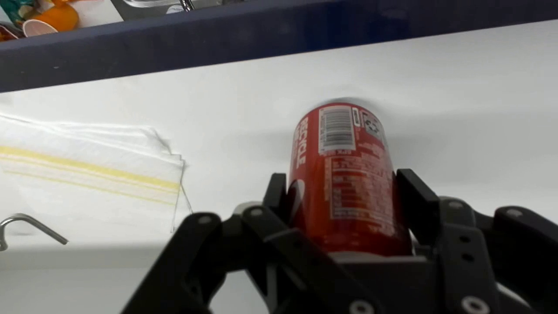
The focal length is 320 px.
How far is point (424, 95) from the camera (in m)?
0.189
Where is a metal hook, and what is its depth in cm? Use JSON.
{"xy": [16, 217], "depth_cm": 34.7}
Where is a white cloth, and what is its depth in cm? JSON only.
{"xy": [92, 171], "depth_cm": 27.4}
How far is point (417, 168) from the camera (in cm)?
24.2
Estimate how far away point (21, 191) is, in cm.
30.6
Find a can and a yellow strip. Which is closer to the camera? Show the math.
Can: pixel (345, 214), depth ≈ 12.5 cm
Yellow strip: pixel (28, 175), depth ≈ 28.3 cm
Compare the depths: 12.5 < 28.3
Closer: can
